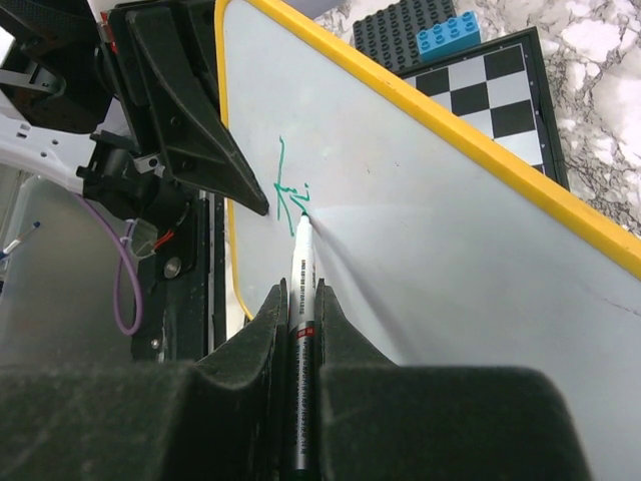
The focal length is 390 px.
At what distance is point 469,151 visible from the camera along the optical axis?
11.4cm

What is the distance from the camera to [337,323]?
110 millimetres

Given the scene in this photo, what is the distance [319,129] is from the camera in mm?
162

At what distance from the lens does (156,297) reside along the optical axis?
0.533 m

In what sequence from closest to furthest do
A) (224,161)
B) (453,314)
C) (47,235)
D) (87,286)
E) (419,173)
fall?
1. (419,173)
2. (453,314)
3. (224,161)
4. (87,286)
5. (47,235)

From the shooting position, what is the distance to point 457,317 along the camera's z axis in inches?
6.24

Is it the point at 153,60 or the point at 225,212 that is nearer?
the point at 153,60

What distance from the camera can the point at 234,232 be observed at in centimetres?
29.0

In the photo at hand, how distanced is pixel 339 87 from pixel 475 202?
0.211 ft

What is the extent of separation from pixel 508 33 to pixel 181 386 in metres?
0.509

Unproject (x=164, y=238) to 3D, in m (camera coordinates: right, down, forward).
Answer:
(-0.225, -0.005, 0.555)

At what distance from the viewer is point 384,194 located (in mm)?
152

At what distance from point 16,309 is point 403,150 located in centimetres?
82.3

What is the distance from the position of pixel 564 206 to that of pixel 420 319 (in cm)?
9.3

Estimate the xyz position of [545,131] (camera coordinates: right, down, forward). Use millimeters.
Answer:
(197, -98, 346)

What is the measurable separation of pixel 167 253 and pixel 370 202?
0.455m

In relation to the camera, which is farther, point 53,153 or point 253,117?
point 53,153

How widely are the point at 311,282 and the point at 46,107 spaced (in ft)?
0.955

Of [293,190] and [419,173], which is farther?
[293,190]

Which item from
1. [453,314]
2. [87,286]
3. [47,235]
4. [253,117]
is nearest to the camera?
[453,314]

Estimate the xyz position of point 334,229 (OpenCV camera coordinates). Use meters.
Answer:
(0.005, -0.006, 0.188)

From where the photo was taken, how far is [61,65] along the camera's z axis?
0.931ft

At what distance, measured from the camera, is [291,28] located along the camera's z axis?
0.479 ft
